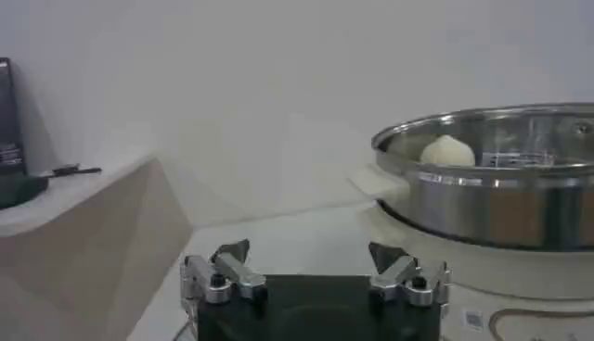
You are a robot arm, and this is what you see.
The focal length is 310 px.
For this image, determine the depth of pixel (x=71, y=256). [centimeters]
79.5 centimeters
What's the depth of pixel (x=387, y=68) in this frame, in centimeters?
65.0 centimeters
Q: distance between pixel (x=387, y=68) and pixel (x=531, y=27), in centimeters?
29.1 centimeters
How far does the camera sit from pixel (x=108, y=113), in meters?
0.689 meters
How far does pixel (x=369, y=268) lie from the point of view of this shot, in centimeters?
50.3 centimeters
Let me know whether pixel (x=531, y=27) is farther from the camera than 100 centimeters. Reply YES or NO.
NO
